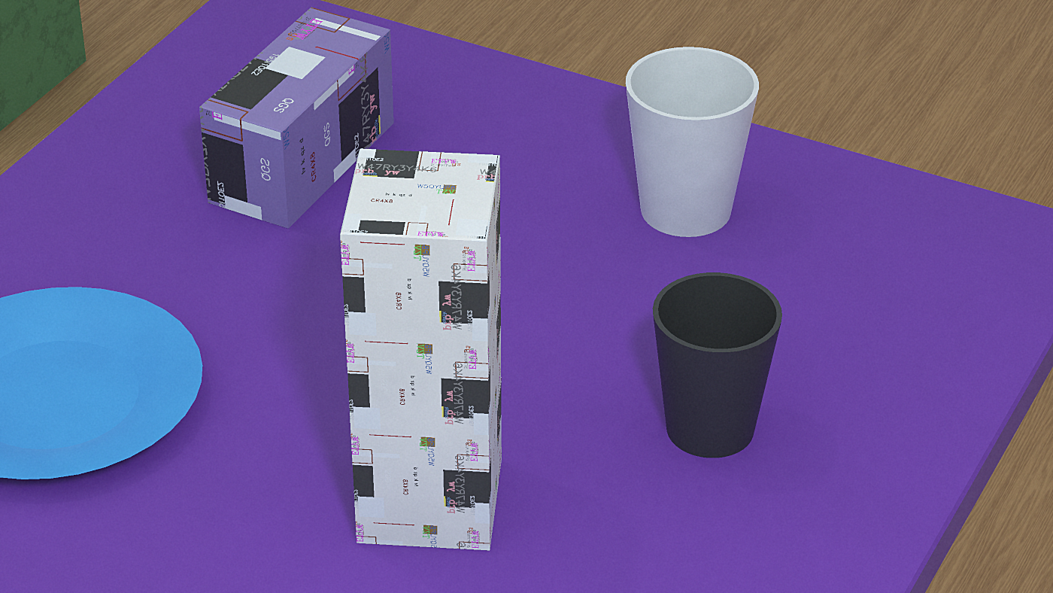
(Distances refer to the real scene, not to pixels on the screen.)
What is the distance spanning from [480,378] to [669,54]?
36.1 cm

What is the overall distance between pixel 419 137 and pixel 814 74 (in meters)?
1.359

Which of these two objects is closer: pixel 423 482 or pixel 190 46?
pixel 423 482

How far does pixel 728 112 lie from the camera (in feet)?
4.934

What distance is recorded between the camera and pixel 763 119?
286.6 centimetres

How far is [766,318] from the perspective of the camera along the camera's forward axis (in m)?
1.387

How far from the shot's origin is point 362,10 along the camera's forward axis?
10.005 ft

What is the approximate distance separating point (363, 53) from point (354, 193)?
1.189 feet

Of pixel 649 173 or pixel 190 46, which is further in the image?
pixel 190 46

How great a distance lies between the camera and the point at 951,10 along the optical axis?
10.014 feet

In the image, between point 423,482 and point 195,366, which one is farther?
point 195,366

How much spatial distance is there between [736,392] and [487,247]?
8.19 inches

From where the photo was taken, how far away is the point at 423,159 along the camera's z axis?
1271mm

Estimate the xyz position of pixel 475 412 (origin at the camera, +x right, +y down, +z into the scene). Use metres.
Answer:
(-0.026, 0.058, 1.285)

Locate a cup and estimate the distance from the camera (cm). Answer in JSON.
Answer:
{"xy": [714, 378], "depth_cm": 135.8}

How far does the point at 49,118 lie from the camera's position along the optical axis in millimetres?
2864

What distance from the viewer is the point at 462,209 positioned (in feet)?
4.060

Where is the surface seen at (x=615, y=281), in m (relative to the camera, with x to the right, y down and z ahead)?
(0.054, -0.009, 1.529)
